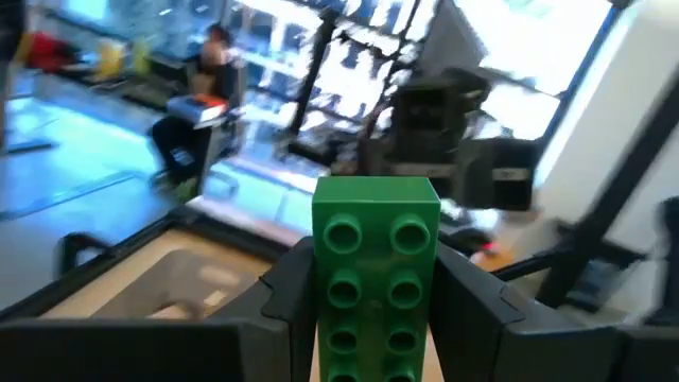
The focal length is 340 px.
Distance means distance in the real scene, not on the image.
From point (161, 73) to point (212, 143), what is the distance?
1.636ft

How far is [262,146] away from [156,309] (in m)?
3.050

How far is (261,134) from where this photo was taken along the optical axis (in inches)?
132.50

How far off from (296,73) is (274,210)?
1359 millimetres

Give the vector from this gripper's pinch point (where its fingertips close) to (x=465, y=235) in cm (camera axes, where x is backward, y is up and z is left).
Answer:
(-91.5, -10.3, -35.6)

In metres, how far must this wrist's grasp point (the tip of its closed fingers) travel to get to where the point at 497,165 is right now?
0.230

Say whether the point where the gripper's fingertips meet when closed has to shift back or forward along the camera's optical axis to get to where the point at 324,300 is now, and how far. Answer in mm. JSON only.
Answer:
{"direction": "back", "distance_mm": 20}

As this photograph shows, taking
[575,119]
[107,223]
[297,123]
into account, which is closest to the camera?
[297,123]

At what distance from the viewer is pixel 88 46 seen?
2.048 metres

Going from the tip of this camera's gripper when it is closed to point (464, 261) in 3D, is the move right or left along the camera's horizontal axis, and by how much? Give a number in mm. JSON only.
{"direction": "right", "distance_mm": 21}

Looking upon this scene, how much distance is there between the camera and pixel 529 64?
322.5 centimetres

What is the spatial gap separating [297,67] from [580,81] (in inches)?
103.14

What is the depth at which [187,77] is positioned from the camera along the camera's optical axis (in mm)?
2072

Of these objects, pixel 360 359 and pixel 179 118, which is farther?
pixel 179 118

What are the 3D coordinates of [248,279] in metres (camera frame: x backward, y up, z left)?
(-0.492, -0.122, 0.135)

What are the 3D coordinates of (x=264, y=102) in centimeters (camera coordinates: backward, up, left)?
(-330.9, 88.7, 75.2)

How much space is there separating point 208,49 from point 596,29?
333.0cm

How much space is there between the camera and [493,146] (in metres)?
0.294

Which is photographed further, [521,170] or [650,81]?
[650,81]

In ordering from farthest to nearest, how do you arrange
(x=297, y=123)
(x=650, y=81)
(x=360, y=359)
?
(x=650, y=81) > (x=297, y=123) > (x=360, y=359)

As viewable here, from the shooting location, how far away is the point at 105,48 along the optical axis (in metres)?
1.926

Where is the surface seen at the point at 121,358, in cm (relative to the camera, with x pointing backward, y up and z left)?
(-3.6, -1.7, 2.3)

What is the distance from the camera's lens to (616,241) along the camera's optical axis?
2987mm

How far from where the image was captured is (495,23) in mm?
3165

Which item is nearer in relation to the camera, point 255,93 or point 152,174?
point 152,174

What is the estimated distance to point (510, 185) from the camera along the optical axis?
299 mm

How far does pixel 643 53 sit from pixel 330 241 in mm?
3718
